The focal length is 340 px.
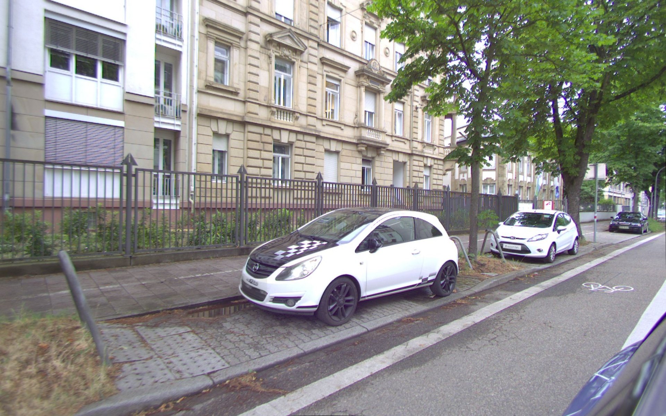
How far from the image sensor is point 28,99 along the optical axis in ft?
34.0

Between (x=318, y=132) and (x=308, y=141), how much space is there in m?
0.73

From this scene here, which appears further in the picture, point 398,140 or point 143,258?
point 398,140

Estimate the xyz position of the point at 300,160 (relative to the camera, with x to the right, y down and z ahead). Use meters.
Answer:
(-1.40, -2.07, 16.95)

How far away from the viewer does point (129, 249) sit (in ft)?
23.1

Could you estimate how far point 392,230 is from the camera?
6.76 metres

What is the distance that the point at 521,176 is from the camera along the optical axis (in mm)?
36891

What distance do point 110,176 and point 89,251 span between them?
15.1ft

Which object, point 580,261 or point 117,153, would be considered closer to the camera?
point 580,261

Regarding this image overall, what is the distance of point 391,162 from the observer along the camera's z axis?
22.0 metres

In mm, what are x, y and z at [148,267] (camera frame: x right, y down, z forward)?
(-3608, 1219, 6898)

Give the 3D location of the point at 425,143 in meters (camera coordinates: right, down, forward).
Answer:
(6.79, -4.06, 24.06)

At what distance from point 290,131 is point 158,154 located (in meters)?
5.88

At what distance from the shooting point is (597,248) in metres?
12.9

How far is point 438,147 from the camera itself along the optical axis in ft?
83.8

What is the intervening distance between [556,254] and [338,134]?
38.4 feet

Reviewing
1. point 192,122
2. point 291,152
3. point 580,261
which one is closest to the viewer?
point 580,261

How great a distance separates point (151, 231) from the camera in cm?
769

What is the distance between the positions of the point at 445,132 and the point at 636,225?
43.5 feet

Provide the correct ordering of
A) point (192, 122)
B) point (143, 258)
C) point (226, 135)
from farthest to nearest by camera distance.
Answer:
point (226, 135)
point (192, 122)
point (143, 258)

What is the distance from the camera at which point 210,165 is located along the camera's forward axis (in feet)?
46.5

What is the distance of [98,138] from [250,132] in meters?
5.69
